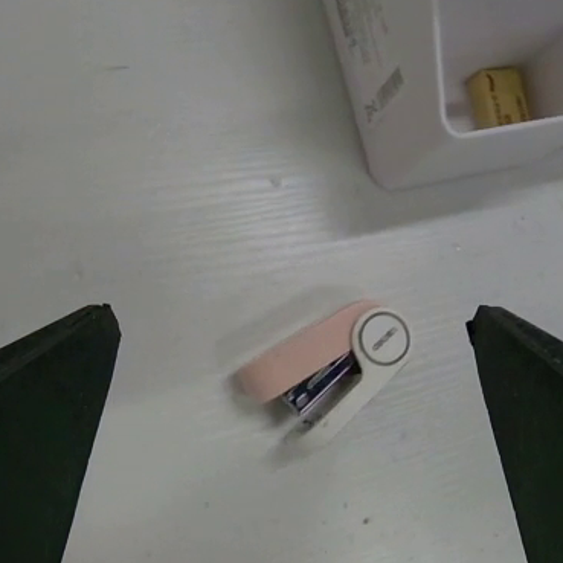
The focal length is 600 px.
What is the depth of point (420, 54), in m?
0.206
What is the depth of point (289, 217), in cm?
26.0
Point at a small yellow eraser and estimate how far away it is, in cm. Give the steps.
Pixel: (498, 93)
Edges: (471, 102), (524, 91)
Apparent span = √((524 - 471)² + (102 - 91)²) = 54 px
Actual span ≈ 2.6 cm
Distance = focal length · actual span / apparent span = 600 · 2.6 / 54 = 28.9 cm
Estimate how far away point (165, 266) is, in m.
0.243
